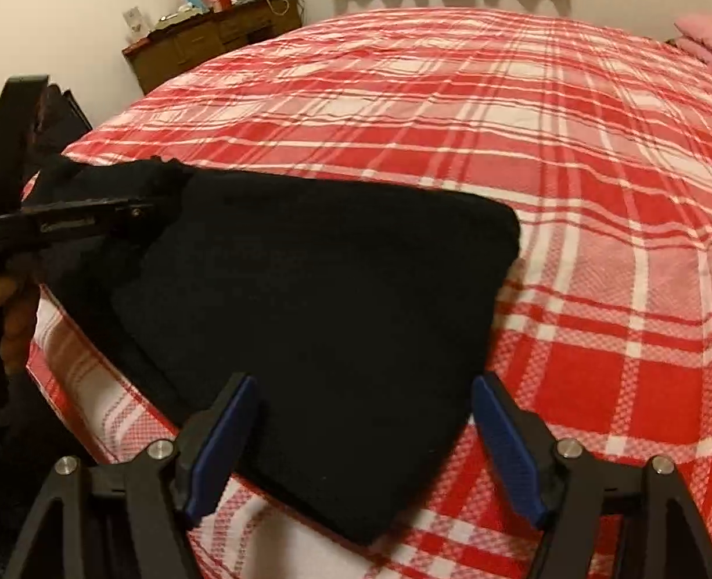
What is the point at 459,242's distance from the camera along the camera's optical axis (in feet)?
0.455

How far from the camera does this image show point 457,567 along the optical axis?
0.084 meters

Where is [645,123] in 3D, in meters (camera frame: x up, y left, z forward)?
(0.157, -0.276, 0.225)

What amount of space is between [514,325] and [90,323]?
0.819 feet

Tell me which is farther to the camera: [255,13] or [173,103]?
[255,13]

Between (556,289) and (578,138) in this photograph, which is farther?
(578,138)

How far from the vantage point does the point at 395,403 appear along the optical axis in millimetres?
113

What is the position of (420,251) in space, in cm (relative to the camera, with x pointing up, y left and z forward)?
(1.5, -2.6, 14.2)

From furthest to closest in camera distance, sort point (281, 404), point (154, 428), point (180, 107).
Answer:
1. point (180, 107)
2. point (154, 428)
3. point (281, 404)

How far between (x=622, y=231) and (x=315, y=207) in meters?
0.160

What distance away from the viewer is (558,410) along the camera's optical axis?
0.107 m

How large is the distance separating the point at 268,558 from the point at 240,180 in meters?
0.202

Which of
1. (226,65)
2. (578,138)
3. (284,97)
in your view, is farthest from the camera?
(226,65)

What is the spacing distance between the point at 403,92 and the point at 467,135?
0.427 feet

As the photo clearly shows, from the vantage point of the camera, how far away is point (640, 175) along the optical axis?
0.169 m

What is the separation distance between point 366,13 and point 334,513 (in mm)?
1514

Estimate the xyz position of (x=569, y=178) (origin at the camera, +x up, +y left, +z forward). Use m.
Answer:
(0.065, -0.127, 0.176)

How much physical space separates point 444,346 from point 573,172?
0.491ft

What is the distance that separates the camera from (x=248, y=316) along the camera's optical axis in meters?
0.147

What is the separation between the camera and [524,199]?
0.568 feet

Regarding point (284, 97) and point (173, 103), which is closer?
point (284, 97)

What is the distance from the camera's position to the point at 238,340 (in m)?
0.141

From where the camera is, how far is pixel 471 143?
22.3 centimetres
